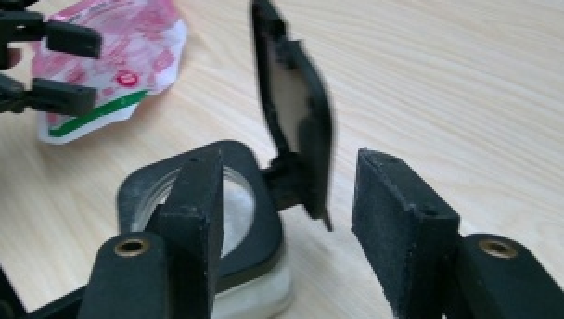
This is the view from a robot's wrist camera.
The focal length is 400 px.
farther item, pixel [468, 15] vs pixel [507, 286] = Pixel [468, 15].
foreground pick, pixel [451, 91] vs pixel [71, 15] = Pixel [451, 91].
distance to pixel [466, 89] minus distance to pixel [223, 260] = 16cm.
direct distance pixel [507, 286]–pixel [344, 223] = 21cm.
